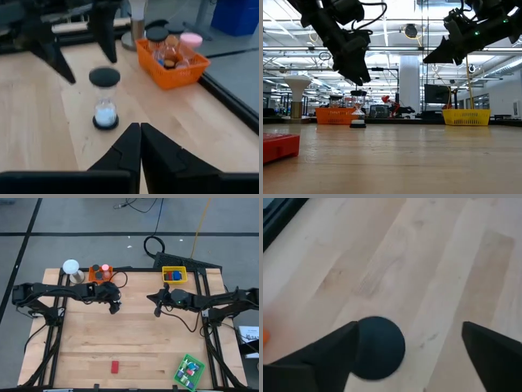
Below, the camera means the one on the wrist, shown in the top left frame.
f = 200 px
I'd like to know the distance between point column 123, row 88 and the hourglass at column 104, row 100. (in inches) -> Best guess: 4.8 inches.
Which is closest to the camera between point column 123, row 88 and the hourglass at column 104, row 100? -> the hourglass at column 104, row 100
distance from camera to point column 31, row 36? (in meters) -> That's 0.205 meters.
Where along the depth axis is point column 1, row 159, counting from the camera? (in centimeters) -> I'd estimate 28.2 centimeters.
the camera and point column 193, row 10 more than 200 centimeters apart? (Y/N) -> Y
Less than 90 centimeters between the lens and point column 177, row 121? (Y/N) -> Y
